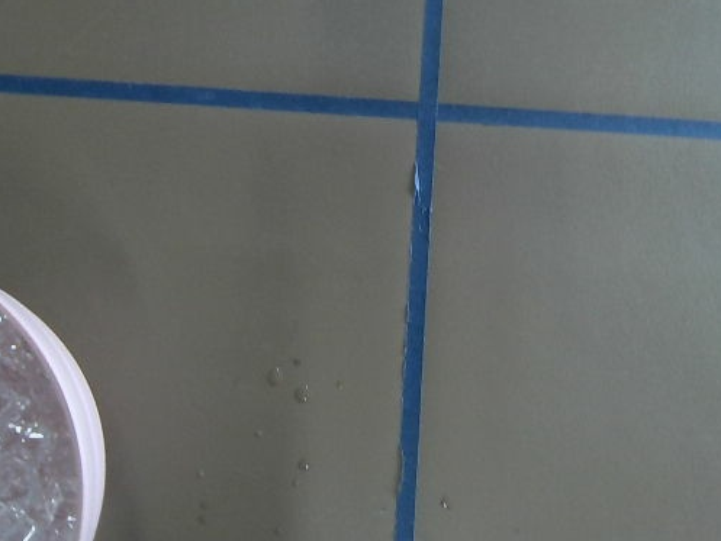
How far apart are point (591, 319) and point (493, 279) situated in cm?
5.7

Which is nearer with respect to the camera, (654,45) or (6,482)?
(6,482)

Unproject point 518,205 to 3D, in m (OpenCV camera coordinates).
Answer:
(0.087, -0.036, 0.363)

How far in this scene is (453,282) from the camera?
1.186ft

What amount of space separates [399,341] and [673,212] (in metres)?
0.167

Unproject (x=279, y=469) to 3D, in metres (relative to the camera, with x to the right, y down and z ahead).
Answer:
(-0.043, 0.105, 0.357)

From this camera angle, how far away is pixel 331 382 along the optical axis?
359 mm

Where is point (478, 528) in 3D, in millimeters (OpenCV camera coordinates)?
(62, 137, 354)

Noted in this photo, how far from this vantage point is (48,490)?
316 millimetres

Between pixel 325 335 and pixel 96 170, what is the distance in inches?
5.98

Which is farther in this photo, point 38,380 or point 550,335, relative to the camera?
point 550,335

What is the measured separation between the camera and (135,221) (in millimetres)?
365

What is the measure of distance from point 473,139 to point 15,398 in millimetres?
263

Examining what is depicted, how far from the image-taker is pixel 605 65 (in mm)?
367

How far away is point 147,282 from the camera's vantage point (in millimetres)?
363

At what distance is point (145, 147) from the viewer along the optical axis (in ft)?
1.205

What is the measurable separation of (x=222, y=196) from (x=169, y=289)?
0.187 feet

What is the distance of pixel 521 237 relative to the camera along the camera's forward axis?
0.362 metres

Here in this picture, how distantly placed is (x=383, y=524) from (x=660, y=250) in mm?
210

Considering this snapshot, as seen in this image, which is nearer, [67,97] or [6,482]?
[6,482]

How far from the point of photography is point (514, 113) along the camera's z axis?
1.201ft
